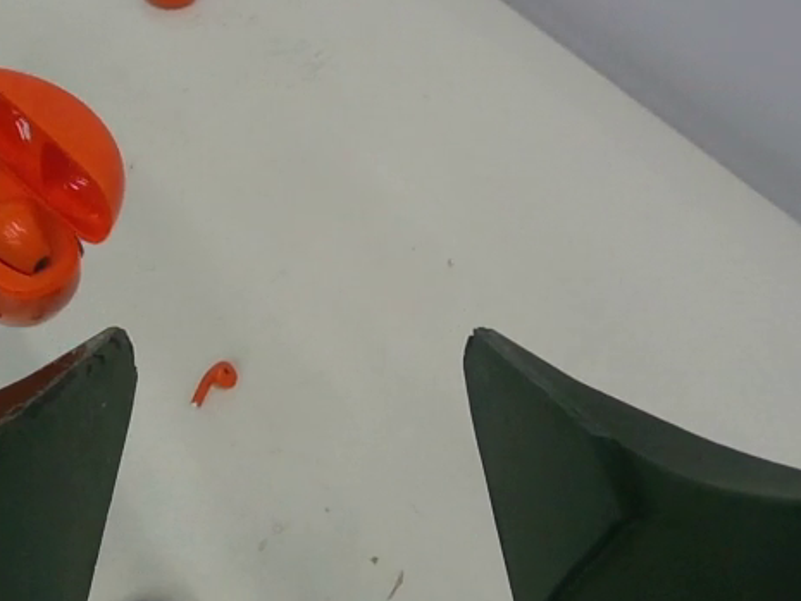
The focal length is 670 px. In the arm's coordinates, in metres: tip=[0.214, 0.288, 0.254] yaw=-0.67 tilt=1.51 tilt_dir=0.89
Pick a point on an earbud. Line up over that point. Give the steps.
Earbud: pixel (7, 231)
Going straight down, the gripper lands at: (239, 570)
Gap right in the image: about -0.062 m
Gap up in the image: about 0.011 m
Image right, in the arm's axes = (cos(yaw), sin(yaw)) = (cos(-0.67), sin(-0.67)) = (0.784, -0.621)
Image up, in the arm's axes = (-sin(yaw), cos(yaw)) = (0.621, 0.784)
Move = gap right * image right + gap up * image up = -0.062 * (0.784, -0.621) + 0.011 * (0.621, 0.784) = (-0.042, 0.047) m
New position = tip + move = (0.214, 0.288) + (-0.042, 0.047) = (0.172, 0.335) m
Length of the move = sqrt((-0.042)^2 + 0.047^2) = 0.063 m
Lined up already (within 0.02 m)? 0.063 >= 0.02, so no
